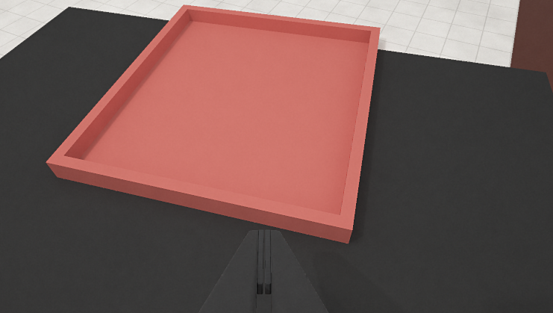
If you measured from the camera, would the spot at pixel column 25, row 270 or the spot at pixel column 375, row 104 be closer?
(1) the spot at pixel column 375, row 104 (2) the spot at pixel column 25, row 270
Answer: 2
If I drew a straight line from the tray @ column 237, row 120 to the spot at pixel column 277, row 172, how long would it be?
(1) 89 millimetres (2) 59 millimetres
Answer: 2
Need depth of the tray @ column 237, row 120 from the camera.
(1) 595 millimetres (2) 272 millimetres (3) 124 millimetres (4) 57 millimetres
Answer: 2
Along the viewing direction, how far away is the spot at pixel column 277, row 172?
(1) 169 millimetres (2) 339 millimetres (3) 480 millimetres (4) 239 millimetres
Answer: 4
